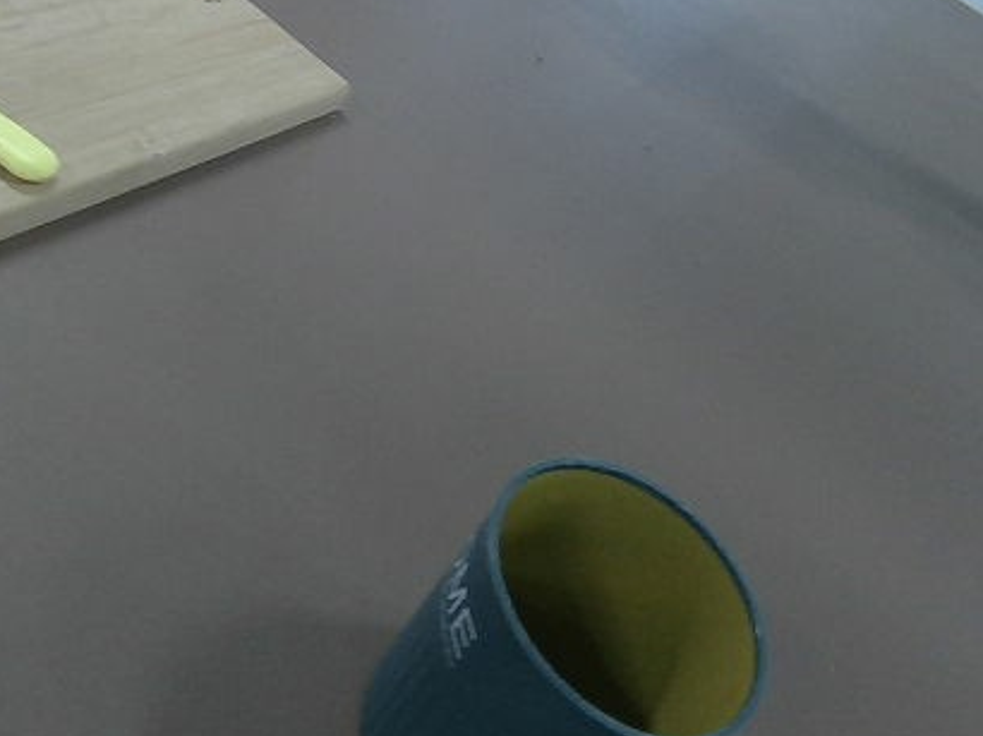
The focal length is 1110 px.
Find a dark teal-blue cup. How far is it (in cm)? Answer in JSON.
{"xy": [583, 650], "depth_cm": 35.0}
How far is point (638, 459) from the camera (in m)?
0.484
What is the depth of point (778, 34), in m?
0.955
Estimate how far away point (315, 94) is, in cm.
57.3
